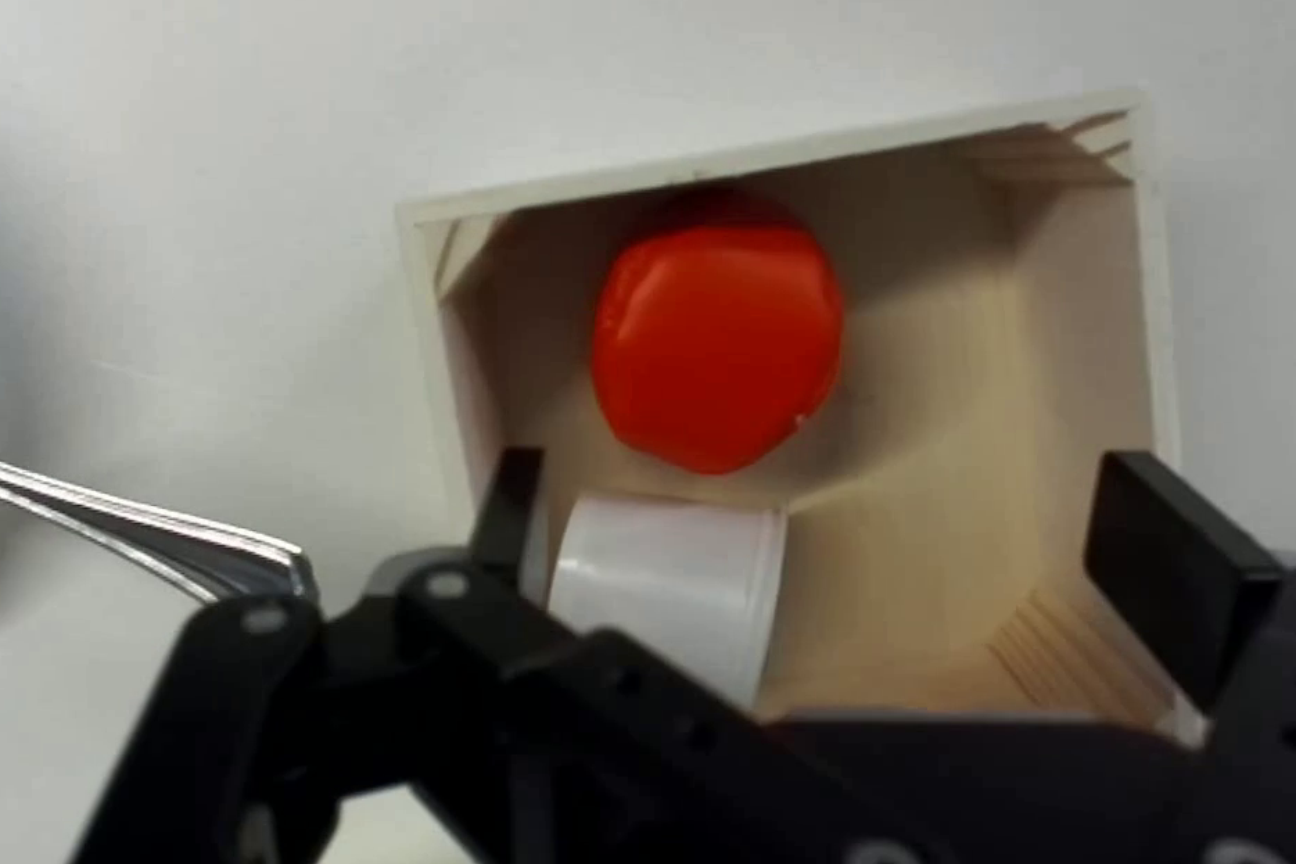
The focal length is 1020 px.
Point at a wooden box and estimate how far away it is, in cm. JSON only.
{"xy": [983, 218], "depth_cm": 23.4}
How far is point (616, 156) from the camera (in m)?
0.234
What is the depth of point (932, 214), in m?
0.234
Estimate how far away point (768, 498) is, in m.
0.245
